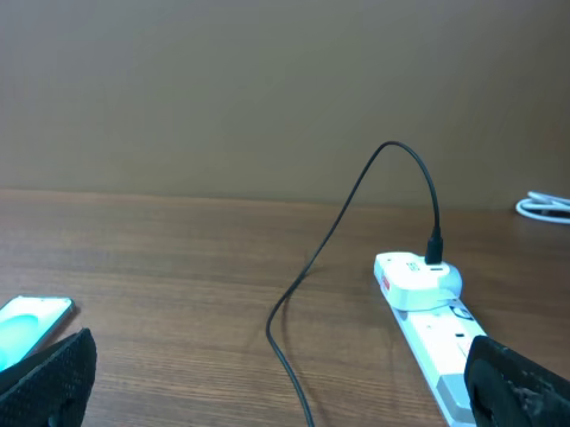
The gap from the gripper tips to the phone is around 36.7 centimetres.
